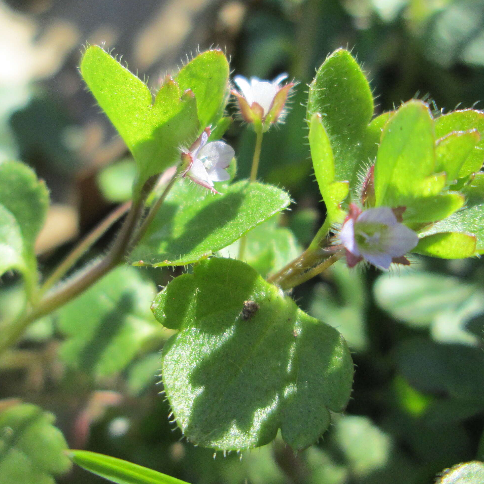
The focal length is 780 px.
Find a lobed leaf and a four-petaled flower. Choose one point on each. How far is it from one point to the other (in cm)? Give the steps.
Lobed leaf: at (248, 361), depth ≈ 5.1 cm
Four-petaled flower: at (374, 237), depth ≈ 4.7 cm
Gap across the image ≈ 1.1 cm
Depth gap = 5.1 − 4.7 = 0.4 cm
Total distance = √(gap across the image² + depth gap²) = √(1.1² + 0.4²) = 1.2 cm
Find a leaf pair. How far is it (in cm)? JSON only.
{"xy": [161, 111], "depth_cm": 5.1}
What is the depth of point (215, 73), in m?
0.051
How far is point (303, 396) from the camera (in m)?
0.051
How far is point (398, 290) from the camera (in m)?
0.077
